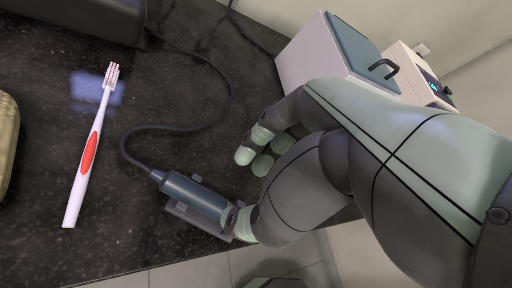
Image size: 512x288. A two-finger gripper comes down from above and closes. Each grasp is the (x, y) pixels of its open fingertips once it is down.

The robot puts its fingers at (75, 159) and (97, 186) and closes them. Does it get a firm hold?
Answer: No

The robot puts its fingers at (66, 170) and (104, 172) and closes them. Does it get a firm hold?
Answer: Yes

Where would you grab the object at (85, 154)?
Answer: [[62, 172], [105, 176]]

